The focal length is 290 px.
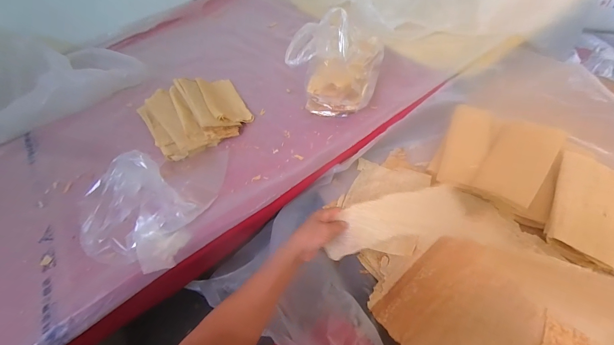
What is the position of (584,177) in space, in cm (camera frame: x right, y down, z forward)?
(61.9, 1.1, 64.3)

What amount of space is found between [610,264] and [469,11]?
0.866 metres

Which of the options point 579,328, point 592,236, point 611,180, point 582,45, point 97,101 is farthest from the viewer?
point 582,45

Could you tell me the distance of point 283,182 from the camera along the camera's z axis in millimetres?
660

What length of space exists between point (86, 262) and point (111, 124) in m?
0.589

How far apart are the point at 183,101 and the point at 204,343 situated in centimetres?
61.2

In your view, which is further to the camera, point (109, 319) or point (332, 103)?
point (332, 103)

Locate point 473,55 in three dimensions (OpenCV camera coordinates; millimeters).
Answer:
(519, -364, 899)

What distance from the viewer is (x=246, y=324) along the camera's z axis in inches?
16.42

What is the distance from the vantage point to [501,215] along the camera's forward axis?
0.628 meters

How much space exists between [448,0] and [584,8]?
0.532 meters

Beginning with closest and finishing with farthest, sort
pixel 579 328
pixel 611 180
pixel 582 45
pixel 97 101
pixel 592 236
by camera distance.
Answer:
pixel 579 328 → pixel 592 236 → pixel 611 180 → pixel 97 101 → pixel 582 45

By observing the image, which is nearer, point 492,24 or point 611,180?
point 611,180

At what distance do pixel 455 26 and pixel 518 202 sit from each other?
25.71 inches

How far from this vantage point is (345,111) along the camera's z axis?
0.769 m

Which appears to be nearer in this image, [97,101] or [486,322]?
[486,322]

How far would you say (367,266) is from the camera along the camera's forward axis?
24.37 inches

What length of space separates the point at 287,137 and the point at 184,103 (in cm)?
29.6

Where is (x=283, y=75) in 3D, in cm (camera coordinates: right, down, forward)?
(-7.6, -31.9, 95.3)

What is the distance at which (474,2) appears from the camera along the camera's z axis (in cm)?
102.4

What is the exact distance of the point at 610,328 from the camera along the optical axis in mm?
459

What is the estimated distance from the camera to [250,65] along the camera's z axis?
3.349 ft

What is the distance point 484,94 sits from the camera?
0.857m
